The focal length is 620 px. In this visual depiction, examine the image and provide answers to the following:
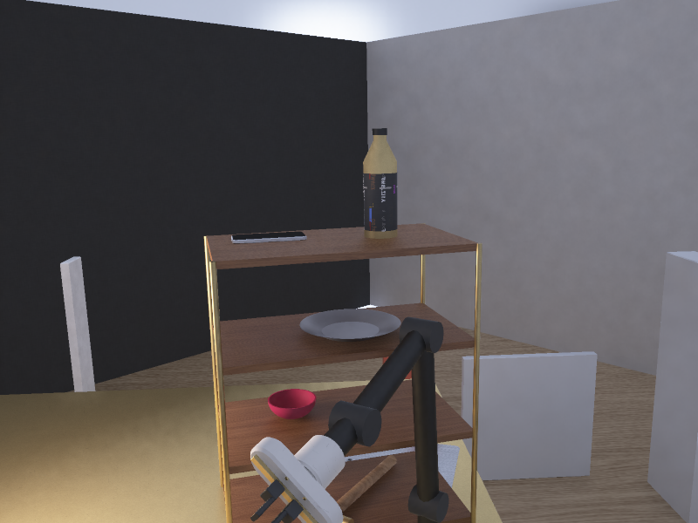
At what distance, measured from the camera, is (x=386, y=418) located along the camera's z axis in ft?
4.354

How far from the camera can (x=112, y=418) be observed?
182.9 centimetres

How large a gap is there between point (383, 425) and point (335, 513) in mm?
502

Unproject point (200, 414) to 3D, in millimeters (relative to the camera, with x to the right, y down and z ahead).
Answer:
(-440, 453, 1846)

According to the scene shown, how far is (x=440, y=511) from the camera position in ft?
3.844

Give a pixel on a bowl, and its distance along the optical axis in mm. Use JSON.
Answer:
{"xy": [291, 401], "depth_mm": 1391}

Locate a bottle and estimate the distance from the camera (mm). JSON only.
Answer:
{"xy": [379, 188], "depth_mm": 1244}

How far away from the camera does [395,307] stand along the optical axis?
147.0cm

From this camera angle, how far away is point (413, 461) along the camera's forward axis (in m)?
1.526

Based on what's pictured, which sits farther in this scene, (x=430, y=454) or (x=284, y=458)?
(x=430, y=454)

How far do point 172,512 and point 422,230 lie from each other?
825 mm

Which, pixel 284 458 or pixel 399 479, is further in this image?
pixel 399 479

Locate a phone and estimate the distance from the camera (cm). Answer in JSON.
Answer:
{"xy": [268, 237], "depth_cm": 125.6}

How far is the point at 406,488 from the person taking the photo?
1411 mm

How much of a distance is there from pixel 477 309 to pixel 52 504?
104.2 cm

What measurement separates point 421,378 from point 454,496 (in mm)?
428

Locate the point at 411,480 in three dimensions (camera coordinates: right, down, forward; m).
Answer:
(0.144, 0.507, 1.442)

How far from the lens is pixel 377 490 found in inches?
55.37

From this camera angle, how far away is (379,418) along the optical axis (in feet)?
3.061

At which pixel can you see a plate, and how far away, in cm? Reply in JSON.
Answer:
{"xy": [350, 324], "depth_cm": 132.9}

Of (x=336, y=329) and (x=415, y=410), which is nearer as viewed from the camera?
(x=415, y=410)
